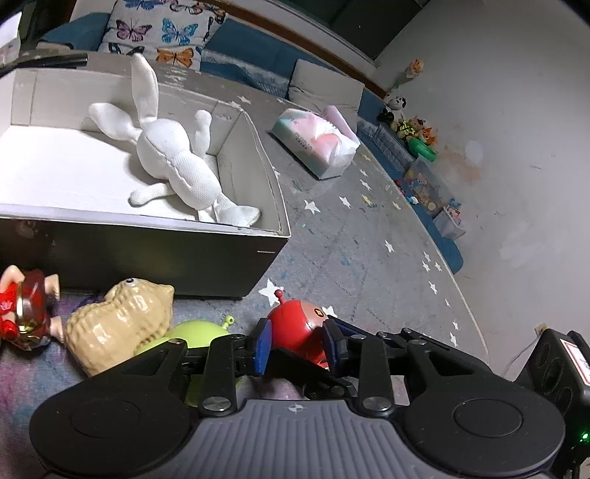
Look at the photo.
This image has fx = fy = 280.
Query: Point to a green toy.
Result: (x=199, y=330)
Query: Depth estimate for the surface at (x=469, y=151), please.
Result: about 68 inches
Query: Find an open box. Give the pixel, then the depth in inches.
Result: (x=148, y=221), 5 inches
Query: Point to the white plush bunny, then give the depth in inches.
Result: (x=173, y=158), 8 inches
Query: Is a peanut toy visible? Write 1 for yes and 0 for no.
Result: 1
Query: Is the surface at (x=428, y=147) out past 100 inches from the camera? Write 1 for yes and 0 for no.
Result: 0
